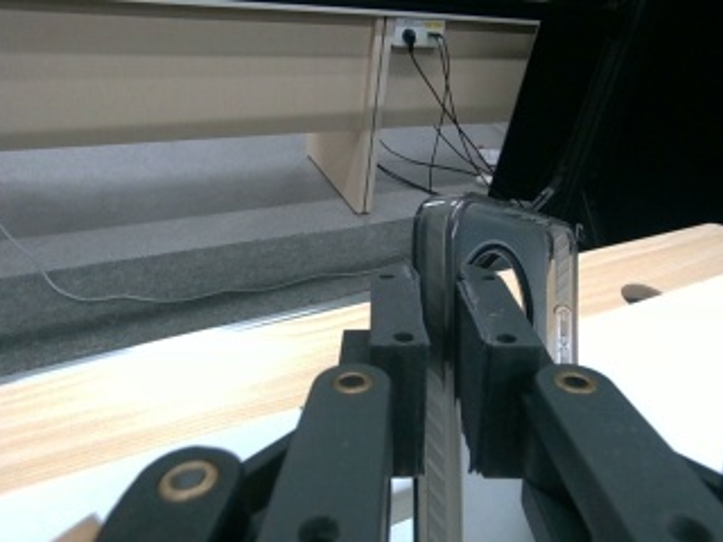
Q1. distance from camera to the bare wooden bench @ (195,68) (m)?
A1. ~1.357 meters

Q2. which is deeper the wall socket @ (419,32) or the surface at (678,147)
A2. The wall socket @ (419,32)

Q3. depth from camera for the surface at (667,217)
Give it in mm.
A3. ~1222 millimeters

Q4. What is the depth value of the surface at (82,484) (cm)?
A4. ~25.7 centimeters

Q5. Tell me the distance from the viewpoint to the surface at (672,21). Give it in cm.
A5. ~111.4 centimeters

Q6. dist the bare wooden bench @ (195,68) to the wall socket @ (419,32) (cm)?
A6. ~64.8 centimeters

